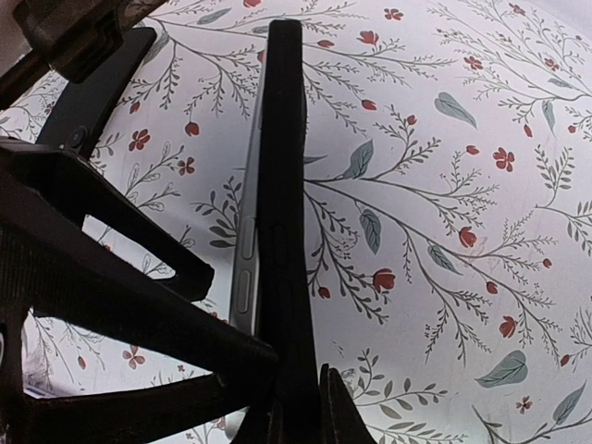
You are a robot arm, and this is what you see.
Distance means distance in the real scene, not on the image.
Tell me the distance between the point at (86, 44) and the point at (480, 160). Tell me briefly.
19.9 centimeters or so.
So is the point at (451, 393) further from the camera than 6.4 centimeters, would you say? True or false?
true
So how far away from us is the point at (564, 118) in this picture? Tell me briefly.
17.1 centimeters from the camera.
